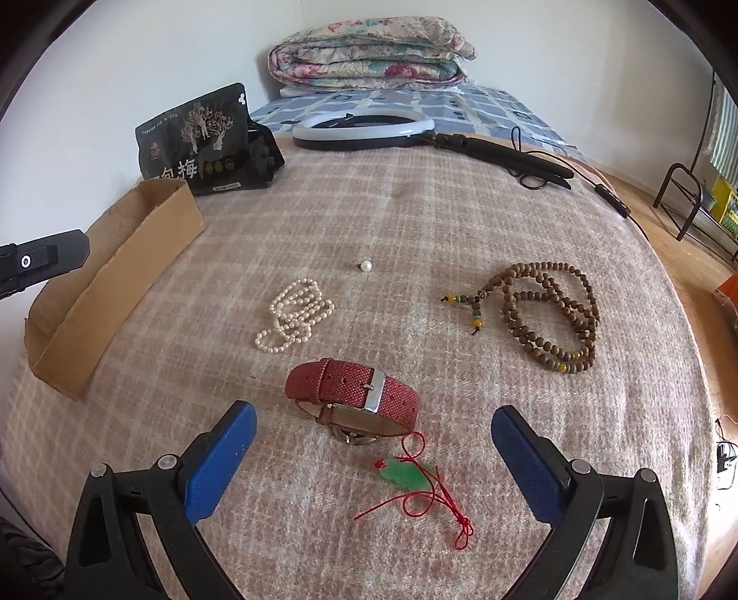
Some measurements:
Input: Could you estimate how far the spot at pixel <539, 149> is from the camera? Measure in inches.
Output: 15.0 in
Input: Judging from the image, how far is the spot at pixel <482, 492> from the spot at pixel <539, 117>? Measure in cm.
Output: 172.8 cm
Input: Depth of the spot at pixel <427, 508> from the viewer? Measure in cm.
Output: 12.3 cm
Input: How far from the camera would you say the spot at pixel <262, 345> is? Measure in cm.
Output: 18.2 cm
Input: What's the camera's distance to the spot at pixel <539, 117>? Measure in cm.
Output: 103.5 cm
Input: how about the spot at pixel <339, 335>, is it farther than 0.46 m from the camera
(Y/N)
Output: N
